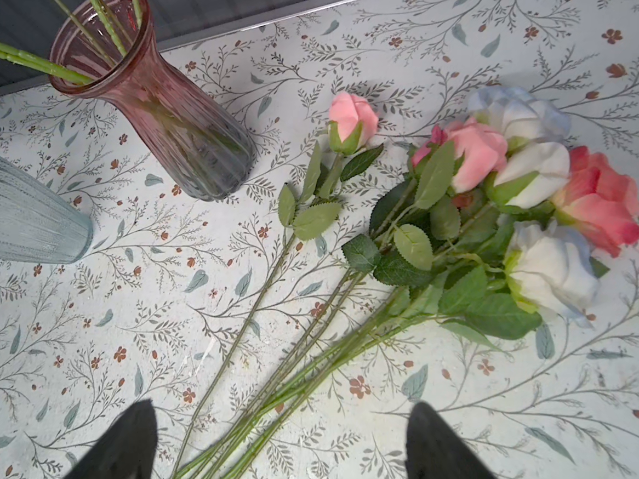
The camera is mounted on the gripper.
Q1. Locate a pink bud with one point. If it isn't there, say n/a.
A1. 353,117

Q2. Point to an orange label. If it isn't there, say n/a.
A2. n/a

